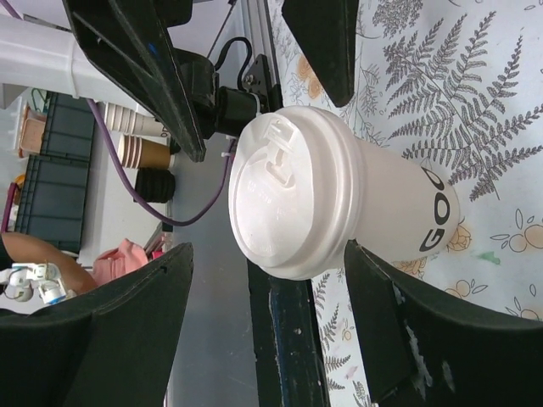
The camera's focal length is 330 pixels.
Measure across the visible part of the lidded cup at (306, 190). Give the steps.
Actual size ≈ 12.3 cm
Edges: (228, 205), (427, 169)
Size in pixels = √((427 - 228)² + (205 - 169)²) = 202 px
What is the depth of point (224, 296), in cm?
51.4
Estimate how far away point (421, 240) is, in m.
0.194
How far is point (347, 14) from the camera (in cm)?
16.7
